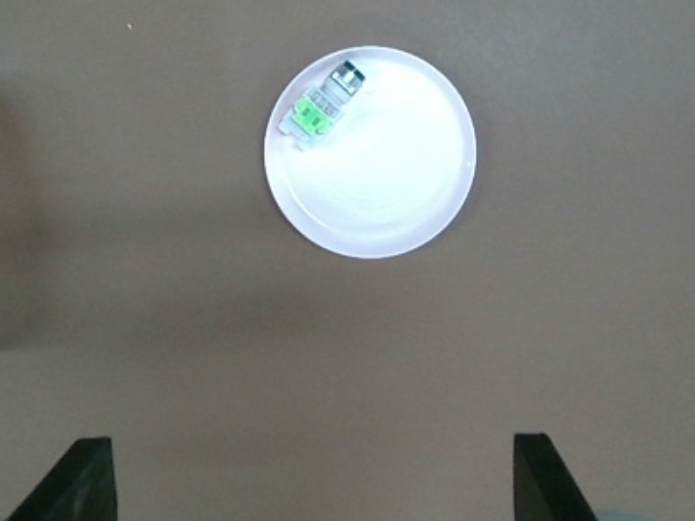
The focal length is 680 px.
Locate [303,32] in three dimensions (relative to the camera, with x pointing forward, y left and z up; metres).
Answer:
(0.580, 0.038, 0.200)

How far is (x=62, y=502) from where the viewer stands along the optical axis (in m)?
0.128

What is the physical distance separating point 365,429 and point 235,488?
0.139m

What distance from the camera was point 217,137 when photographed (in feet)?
1.976

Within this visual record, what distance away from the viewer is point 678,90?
0.579 meters

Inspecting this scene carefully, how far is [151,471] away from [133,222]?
24.2 cm

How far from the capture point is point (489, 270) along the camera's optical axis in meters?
0.619

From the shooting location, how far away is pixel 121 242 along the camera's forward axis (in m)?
0.626

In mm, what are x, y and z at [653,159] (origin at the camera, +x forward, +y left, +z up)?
(592, -273, 90)

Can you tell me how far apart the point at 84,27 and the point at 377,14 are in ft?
0.849

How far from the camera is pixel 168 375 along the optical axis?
651 mm

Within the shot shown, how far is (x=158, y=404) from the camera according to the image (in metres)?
0.658

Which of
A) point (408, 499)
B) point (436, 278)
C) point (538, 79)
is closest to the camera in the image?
point (538, 79)

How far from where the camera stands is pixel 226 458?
667 millimetres

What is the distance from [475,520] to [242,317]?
0.298 meters

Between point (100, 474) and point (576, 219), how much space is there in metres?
0.534

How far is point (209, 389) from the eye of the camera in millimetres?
653

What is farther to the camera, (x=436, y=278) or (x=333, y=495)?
(x=333, y=495)

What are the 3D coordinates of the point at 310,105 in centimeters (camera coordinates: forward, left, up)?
(56.3, 3.1, 13.1)

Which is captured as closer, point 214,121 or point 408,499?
point 214,121

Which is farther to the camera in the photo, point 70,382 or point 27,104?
point 70,382

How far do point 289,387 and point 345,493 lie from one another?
0.119 meters

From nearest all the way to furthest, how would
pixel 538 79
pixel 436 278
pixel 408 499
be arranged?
pixel 538 79 < pixel 436 278 < pixel 408 499
